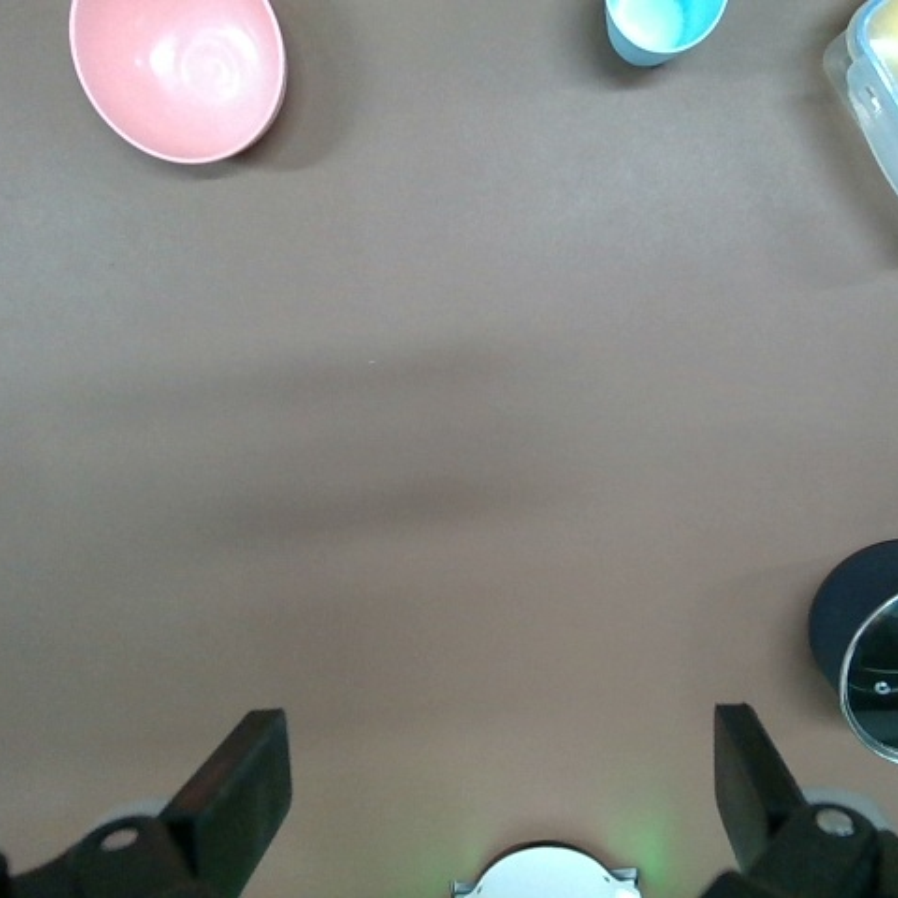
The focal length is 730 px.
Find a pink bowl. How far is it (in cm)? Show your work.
Position in the image: (184, 75)
Edges: (81, 82), (283, 82)
Span in the image = 283 − 81 = 202 px
Physical span ≈ 12.9 cm
Distance = focal length × physical span ÷ span in the image = 730 × 12.9 ÷ 202 = 46.6 cm
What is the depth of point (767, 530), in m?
0.620
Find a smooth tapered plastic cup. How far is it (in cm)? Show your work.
Position in the image: (650, 32)
Edges: (608, 33), (708, 33)
Span in the image = 708 − 608 = 100 px
Physical span ≈ 6.6 cm
Distance = focal length × physical span ÷ span in the image = 730 × 6.6 ÷ 100 = 48.2 cm
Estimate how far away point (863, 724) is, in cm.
59.5
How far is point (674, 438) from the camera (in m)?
0.596
